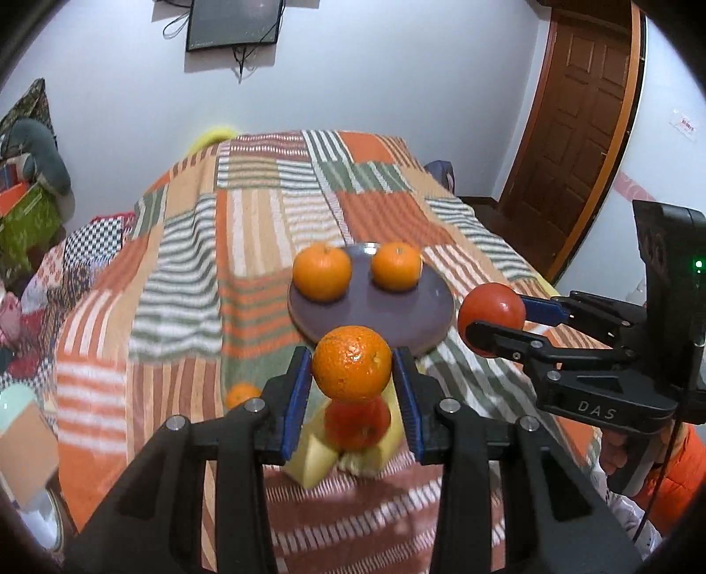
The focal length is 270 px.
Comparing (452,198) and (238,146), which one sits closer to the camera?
(238,146)

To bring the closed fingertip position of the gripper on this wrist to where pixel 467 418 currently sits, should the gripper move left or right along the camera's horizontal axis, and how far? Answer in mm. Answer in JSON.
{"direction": "right", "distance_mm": 34}

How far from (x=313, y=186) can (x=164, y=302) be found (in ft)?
1.111

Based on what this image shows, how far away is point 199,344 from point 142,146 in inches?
48.75

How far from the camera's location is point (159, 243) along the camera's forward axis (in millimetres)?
356

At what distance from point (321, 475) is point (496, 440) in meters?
0.153

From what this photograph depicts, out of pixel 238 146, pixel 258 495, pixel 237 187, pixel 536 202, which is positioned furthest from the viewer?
pixel 536 202

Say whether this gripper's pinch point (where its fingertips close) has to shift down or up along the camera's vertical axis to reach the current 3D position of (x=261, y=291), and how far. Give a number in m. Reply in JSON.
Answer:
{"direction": "up", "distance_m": 0.027}

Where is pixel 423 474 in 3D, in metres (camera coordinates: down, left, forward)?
(0.154, -0.057, 0.176)

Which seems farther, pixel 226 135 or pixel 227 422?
pixel 226 135

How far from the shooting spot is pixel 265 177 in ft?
1.491

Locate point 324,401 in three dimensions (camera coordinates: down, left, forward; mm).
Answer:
(104, 27, 226)

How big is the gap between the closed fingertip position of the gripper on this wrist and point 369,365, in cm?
2.9

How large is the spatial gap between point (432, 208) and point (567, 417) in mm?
514

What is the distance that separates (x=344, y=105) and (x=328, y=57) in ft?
0.936

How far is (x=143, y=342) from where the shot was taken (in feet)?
0.728

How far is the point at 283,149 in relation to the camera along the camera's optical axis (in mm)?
528

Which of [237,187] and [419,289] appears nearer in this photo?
[419,289]

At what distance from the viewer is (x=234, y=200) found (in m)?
0.406

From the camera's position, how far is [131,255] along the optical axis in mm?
339

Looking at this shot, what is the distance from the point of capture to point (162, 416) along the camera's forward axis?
0.185 m

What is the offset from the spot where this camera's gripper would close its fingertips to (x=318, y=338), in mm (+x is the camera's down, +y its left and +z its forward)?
(16, 34, 125)

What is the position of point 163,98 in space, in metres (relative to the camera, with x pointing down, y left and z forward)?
(-0.820, 0.839, 0.752)

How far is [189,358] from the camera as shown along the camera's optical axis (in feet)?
0.740

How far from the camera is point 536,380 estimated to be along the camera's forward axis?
0.101 meters

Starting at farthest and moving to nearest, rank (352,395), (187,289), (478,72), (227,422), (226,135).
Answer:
1. (478,72)
2. (226,135)
3. (187,289)
4. (352,395)
5. (227,422)

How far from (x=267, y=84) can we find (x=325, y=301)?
118.8 cm
